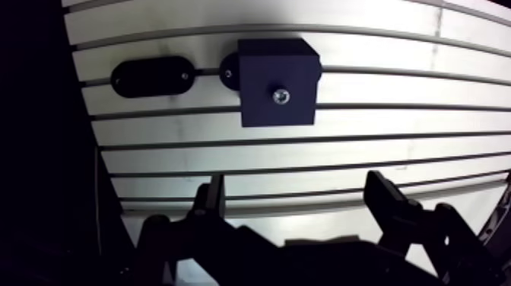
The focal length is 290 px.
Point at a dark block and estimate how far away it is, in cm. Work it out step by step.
Location: (279, 61)
Endpoints: (240, 83), (317, 81)
Apparent size = √((317 - 240)² + (83 - 81)²) = 77 px
Physical size ≈ 7.3 cm
Distance from the camera = focal length · physical size / apparent size = 290 · 7.3 / 77 = 27.5 cm
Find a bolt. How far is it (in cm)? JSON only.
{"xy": [280, 94], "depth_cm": 27.2}
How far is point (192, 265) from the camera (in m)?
0.53
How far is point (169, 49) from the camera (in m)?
0.31
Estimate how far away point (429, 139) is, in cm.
39.3
